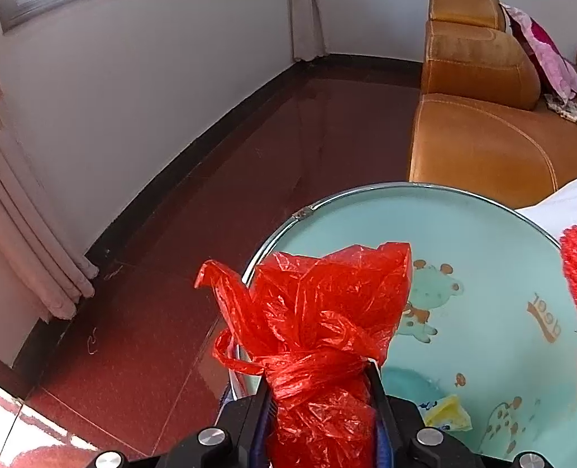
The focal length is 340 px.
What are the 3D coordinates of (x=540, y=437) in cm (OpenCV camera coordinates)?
(16.8, 12.9, 15.3)

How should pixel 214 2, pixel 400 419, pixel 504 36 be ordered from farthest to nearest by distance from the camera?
pixel 214 2 → pixel 504 36 → pixel 400 419

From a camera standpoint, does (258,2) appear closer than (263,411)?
No

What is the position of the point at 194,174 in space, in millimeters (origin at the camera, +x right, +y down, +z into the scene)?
(-410, -267, 1454)

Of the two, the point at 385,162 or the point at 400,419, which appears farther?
the point at 385,162

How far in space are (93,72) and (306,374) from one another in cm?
114.2

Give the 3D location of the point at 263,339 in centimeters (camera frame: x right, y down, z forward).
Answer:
(-0.8, 3.1, 9.9)

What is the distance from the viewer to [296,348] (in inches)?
3.73

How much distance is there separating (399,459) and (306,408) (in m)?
0.029

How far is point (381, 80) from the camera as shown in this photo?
2.258 metres

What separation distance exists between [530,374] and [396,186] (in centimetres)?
17.7

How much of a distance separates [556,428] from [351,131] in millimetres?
1653

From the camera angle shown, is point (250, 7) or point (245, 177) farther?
point (250, 7)

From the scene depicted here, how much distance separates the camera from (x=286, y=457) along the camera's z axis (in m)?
0.078

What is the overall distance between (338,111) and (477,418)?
1.830 metres

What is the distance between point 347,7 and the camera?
2.055 meters

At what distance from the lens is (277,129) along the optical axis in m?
1.745

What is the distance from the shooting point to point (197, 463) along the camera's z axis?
0.061 m

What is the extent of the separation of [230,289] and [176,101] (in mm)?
1386

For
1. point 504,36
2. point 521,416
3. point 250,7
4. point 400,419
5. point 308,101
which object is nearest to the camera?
point 400,419

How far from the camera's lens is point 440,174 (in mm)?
723

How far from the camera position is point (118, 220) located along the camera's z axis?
1.104 m

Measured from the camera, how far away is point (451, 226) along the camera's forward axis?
235 mm
